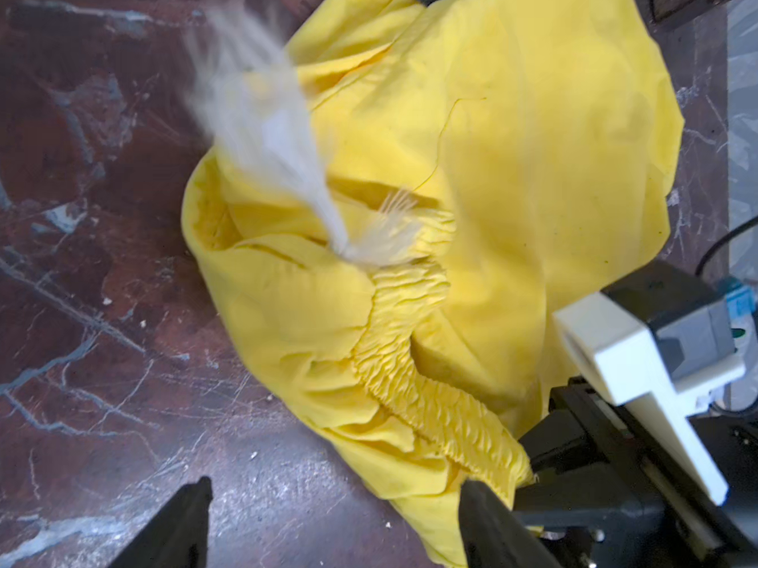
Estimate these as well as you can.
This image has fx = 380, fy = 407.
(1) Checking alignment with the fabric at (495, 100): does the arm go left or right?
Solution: From what I can see, right.
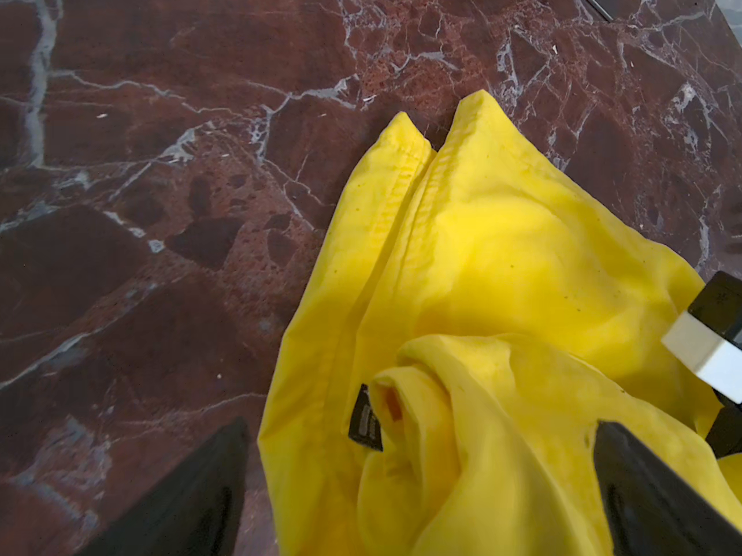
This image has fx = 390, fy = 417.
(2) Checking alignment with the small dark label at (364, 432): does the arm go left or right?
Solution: From what I can see, left.
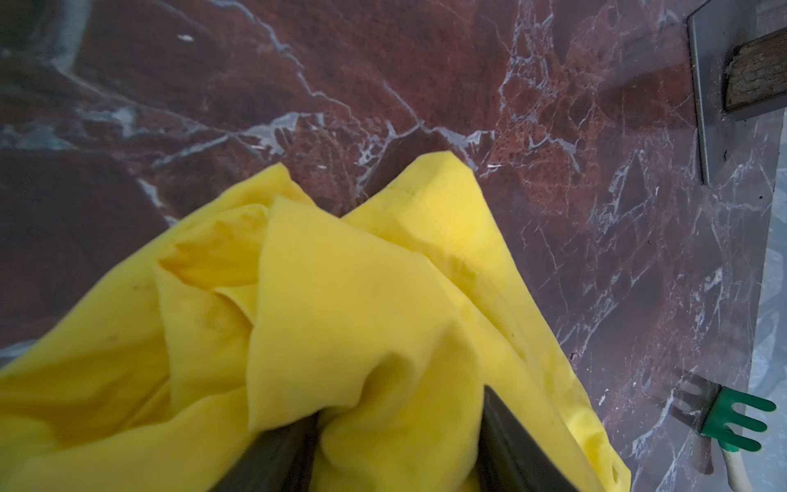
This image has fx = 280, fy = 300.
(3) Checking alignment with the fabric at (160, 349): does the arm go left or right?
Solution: From what I can see, left.
